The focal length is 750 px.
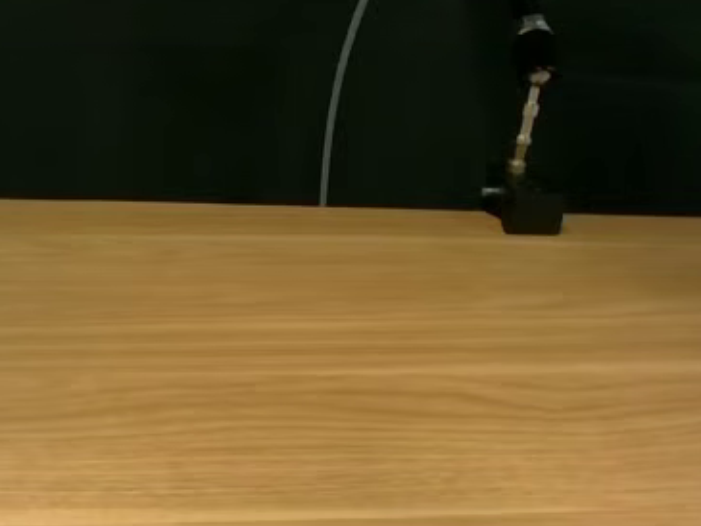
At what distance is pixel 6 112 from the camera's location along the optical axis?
65.2cm

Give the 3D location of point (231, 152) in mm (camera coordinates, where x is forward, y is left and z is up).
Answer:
(706, 112, 102)

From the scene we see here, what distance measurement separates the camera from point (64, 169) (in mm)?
683

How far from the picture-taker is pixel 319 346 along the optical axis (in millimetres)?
427

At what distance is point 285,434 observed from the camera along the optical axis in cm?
35.0

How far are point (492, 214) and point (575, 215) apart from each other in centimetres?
7.5

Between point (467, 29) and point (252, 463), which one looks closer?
point (252, 463)

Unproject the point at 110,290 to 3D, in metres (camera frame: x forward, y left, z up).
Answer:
(0.457, 0.150, -0.017)

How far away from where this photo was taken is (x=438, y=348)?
441 millimetres

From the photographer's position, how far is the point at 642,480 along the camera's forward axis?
353 millimetres

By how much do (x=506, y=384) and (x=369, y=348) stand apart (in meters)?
0.077

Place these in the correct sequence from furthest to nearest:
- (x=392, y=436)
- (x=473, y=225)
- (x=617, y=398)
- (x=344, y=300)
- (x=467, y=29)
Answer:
(x=467, y=29) > (x=473, y=225) > (x=344, y=300) > (x=617, y=398) > (x=392, y=436)

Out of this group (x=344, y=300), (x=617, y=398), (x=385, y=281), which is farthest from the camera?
(x=385, y=281)

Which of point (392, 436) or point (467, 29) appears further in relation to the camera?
point (467, 29)

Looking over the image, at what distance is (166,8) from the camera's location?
0.643 m

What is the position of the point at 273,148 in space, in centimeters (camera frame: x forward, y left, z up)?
(71.0, 7.3, 10.5)

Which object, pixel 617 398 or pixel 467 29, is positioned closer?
pixel 617 398

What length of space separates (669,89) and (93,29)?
533 millimetres

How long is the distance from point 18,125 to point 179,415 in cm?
42.3

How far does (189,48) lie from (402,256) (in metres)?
0.275

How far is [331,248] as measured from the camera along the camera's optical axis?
1.804ft

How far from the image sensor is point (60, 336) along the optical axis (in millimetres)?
402

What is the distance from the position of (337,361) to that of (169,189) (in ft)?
1.184
